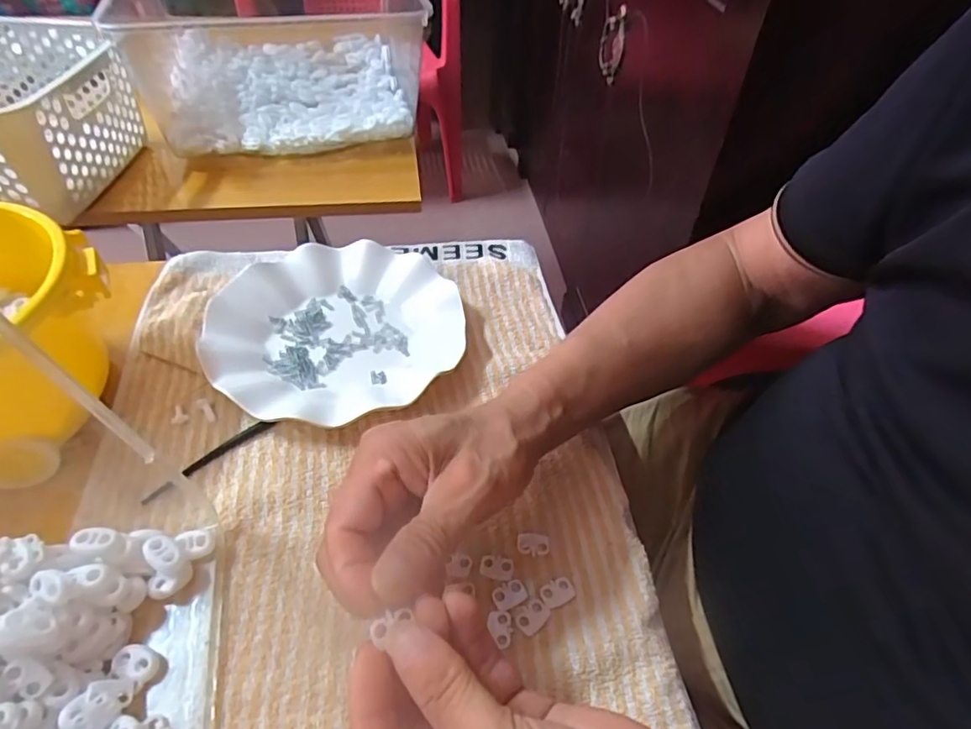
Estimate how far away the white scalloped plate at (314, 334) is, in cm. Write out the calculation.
Edge pixels: (198, 337), (465, 337)
Actual span ≈ 20.2 cm
Span in pixels = 465 - 198 = 267 px
Focal length ≈ 570 px
Depth = focal length · actual span / span in pixels = 570 · 20.2 / 267 = 43.1 cm
